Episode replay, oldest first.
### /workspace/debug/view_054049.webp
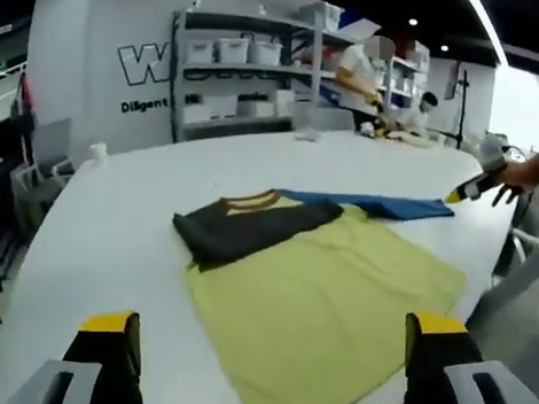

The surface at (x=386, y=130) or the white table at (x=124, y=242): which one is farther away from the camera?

The surface at (x=386, y=130)

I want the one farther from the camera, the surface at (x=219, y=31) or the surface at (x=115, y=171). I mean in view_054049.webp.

The surface at (x=219, y=31)

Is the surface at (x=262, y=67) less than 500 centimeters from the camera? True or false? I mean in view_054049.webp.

True

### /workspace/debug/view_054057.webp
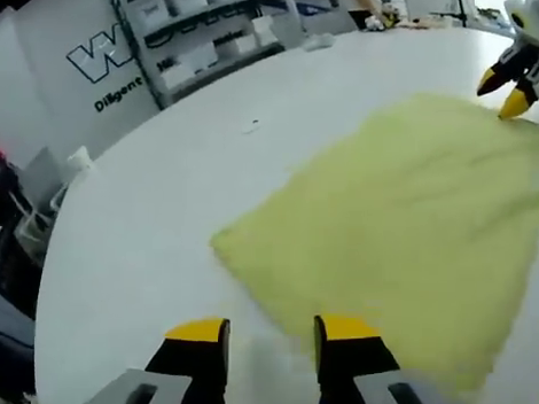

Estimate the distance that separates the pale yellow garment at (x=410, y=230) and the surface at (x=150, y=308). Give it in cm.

21.8 centimeters

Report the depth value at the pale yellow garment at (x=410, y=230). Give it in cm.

15.3 centimeters

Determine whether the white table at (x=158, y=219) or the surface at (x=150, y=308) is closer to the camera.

The surface at (x=150, y=308)

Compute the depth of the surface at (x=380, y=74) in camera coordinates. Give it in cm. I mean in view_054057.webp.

41.7 centimeters

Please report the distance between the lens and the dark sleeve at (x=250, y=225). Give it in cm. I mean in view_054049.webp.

42.2 centimeters

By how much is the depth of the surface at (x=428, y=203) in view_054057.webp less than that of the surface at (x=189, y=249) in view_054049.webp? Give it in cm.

19.2 centimeters

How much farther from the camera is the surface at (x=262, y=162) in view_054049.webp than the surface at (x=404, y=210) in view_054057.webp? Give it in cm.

62.5 centimeters

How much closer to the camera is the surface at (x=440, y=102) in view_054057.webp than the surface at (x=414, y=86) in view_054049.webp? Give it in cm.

331.5 centimeters

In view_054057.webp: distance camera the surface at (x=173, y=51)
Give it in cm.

200.4 centimeters

